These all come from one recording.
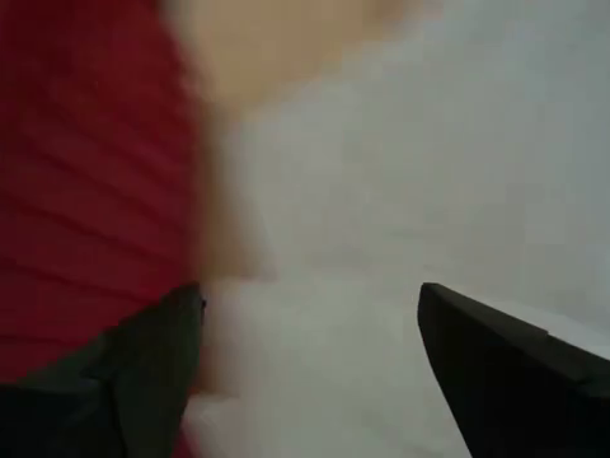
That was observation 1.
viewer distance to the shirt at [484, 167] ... 310 mm
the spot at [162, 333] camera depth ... 74 mm
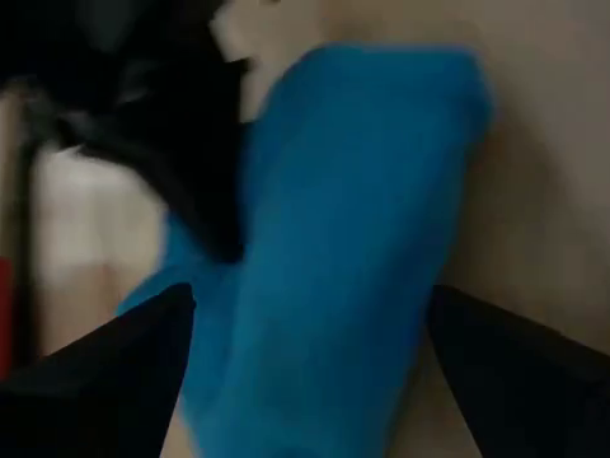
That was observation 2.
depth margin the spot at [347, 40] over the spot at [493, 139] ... 46 mm
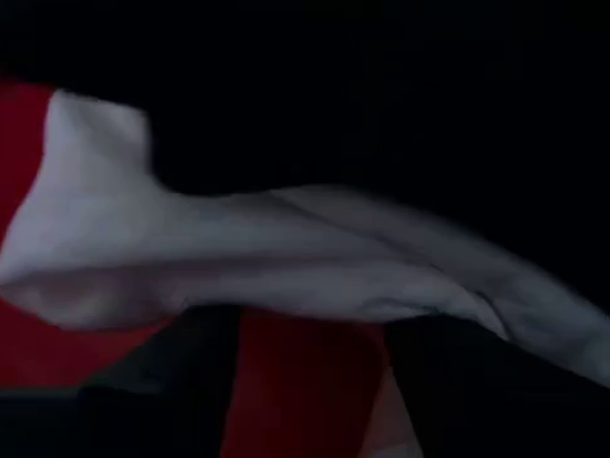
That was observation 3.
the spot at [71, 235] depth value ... 85 mm
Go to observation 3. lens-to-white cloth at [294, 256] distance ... 84 mm
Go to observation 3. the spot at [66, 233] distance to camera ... 85 mm
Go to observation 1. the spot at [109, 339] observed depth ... 70 mm
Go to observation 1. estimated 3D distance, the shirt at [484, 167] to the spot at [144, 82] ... 269 mm
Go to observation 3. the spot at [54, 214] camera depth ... 88 mm
